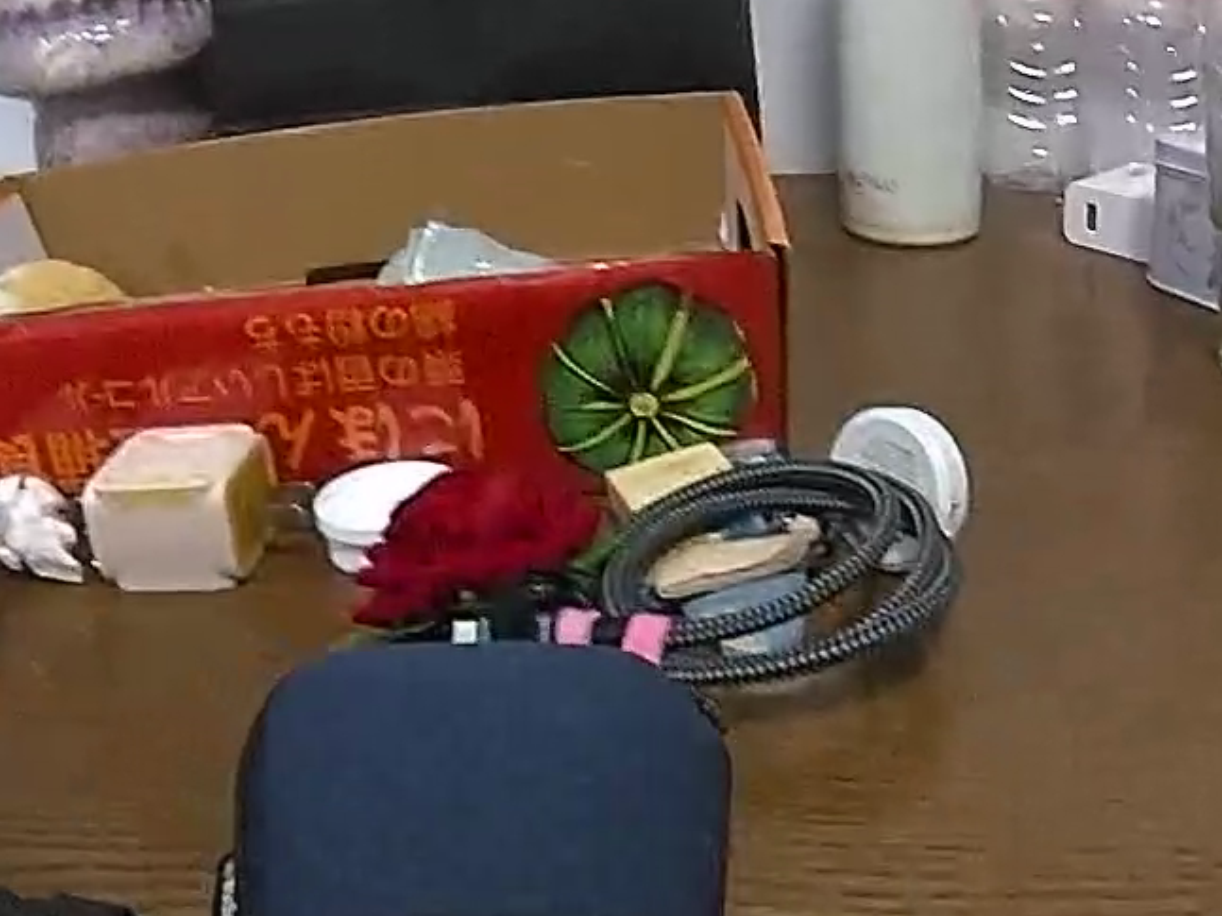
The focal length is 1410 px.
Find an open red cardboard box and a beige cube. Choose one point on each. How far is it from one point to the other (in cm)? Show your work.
Open red cardboard box: at (289, 397), depth ≈ 38.8 cm
Beige cube: at (178, 507), depth ≈ 36.6 cm
Offset in the image plane ≈ 4.2 cm
Depth offset = 38.8 - 36.6 = 2.2 cm
Total distance = sqrt(offset in the image plane^2 + depth offset^2) = sqrt(4.2^2 + 2.2^2) = 4.7 cm
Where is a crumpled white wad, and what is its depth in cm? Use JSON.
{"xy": [17, 524], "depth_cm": 38.7}
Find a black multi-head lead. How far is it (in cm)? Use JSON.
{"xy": [29, 905], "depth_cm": 26.0}
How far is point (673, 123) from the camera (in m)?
0.55
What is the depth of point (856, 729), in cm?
29.5
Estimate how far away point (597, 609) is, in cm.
31.5
